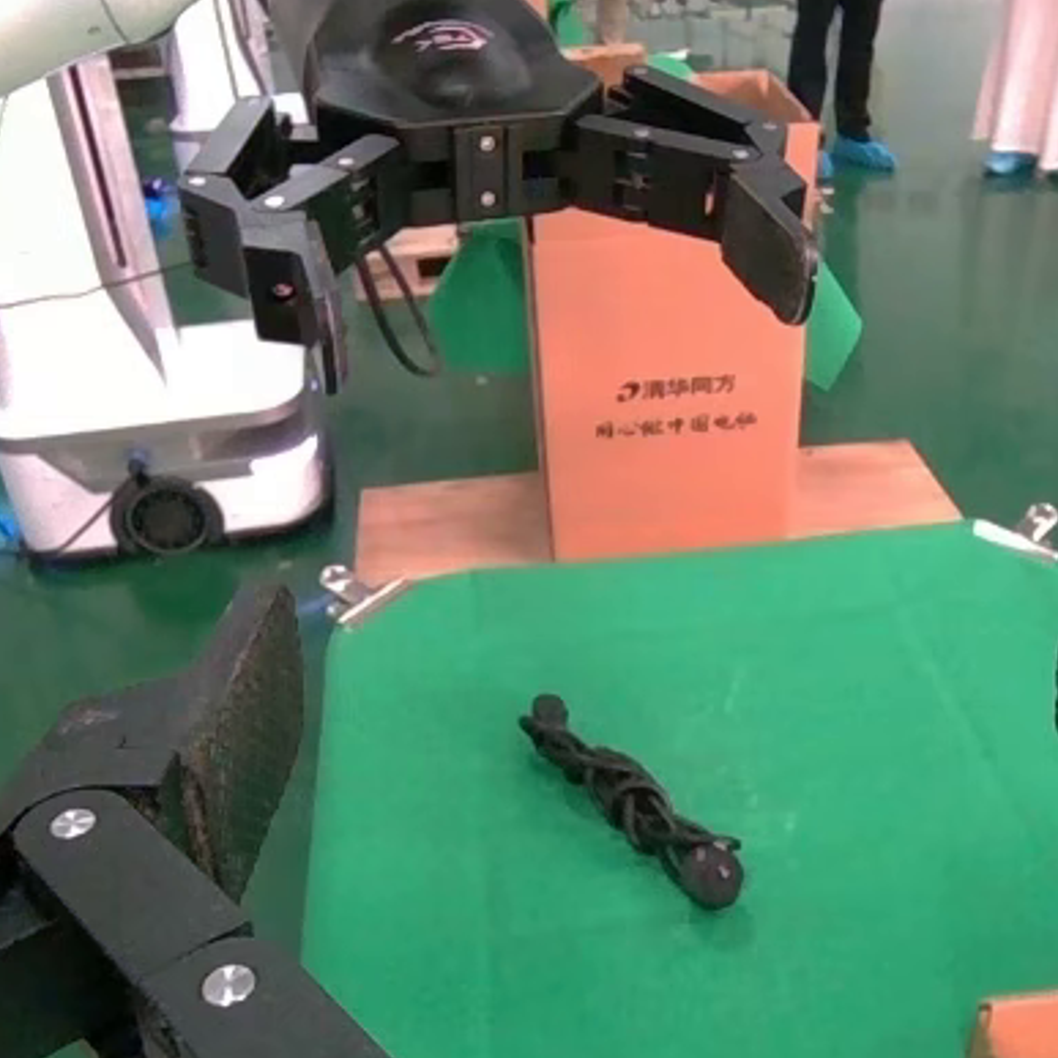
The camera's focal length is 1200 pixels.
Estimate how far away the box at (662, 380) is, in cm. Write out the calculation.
Actual span ≈ 40.3 cm
Edges: (537, 387), (802, 374)
Apparent span = √((802 - 537)² + (387 - 374)²) = 265 px
Depth = focal length · actual span / apparent span = 1200 · 40.3 / 265 = 182.5 cm
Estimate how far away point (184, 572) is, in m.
2.26
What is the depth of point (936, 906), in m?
0.69
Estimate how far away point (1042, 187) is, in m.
3.96
